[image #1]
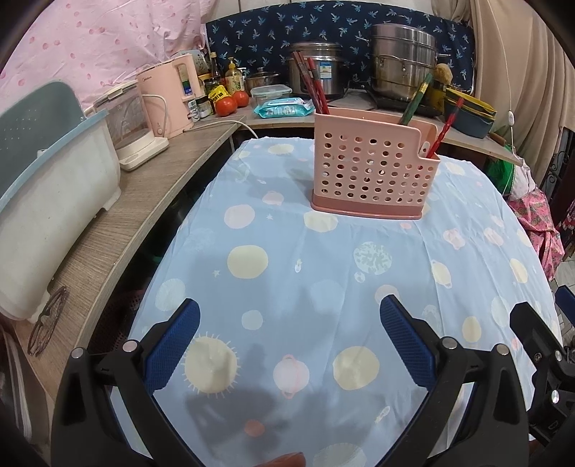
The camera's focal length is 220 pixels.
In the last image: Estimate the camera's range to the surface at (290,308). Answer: 23.0 centimeters.
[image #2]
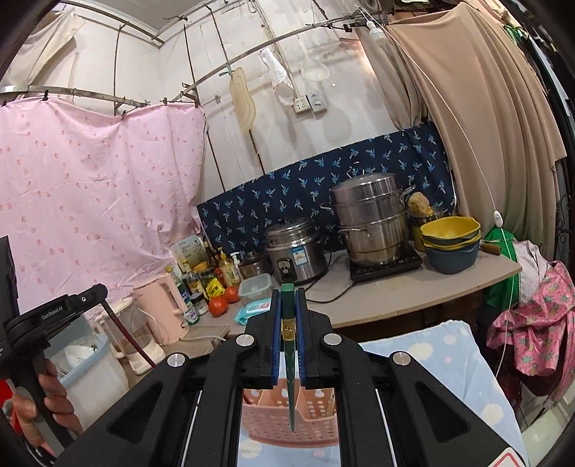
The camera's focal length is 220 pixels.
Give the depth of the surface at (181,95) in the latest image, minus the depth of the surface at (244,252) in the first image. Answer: 77.1 centimeters.
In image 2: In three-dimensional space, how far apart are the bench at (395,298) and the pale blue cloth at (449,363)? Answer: 30.3 centimeters.
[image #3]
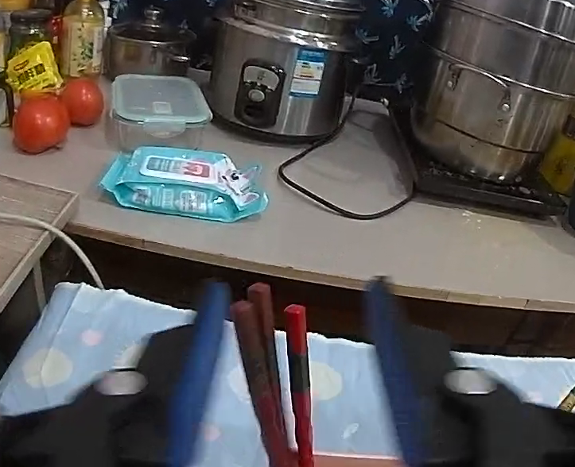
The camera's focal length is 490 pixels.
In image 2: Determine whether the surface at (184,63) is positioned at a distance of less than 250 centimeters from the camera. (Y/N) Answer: Y.
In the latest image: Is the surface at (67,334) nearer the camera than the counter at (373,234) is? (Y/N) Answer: Y.
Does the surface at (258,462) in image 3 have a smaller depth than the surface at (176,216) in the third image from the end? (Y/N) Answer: Y.
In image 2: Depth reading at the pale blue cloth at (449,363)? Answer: 32.9 centimeters.
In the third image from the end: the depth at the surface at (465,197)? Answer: 34.7 centimeters.
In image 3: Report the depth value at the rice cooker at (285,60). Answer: 71.3 centimeters.
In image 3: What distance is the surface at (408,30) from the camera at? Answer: 96.5 centimeters.
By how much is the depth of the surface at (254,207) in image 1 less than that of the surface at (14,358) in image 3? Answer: 7.1 centimeters.
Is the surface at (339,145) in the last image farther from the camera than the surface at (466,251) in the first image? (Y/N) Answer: Y.
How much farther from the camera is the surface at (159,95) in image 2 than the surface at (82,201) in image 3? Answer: 52.0 centimeters.
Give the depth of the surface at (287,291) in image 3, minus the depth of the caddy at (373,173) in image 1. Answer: 31.1 centimeters.
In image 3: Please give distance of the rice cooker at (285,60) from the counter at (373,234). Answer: 30.1 centimeters.
